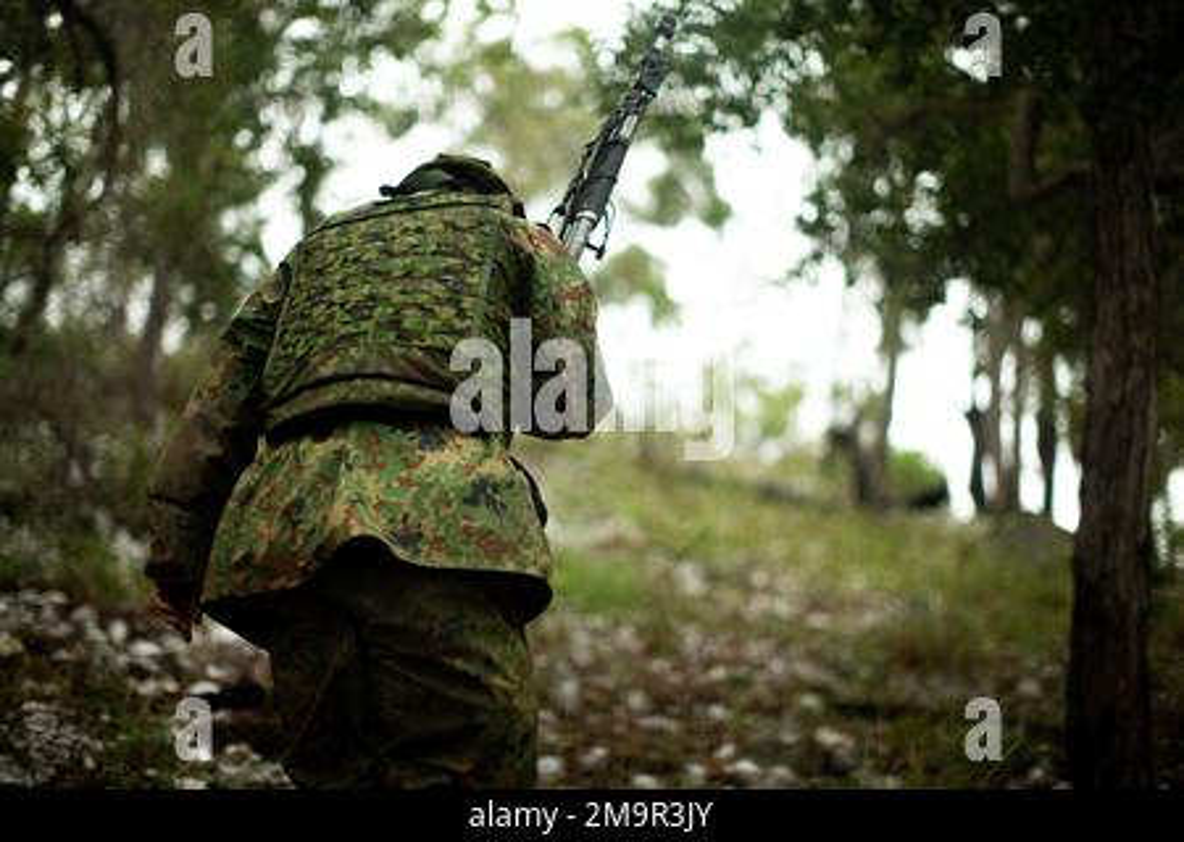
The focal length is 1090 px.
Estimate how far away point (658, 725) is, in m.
6.361
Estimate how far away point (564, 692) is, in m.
6.660
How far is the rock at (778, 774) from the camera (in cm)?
537.5
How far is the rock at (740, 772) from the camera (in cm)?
541.8
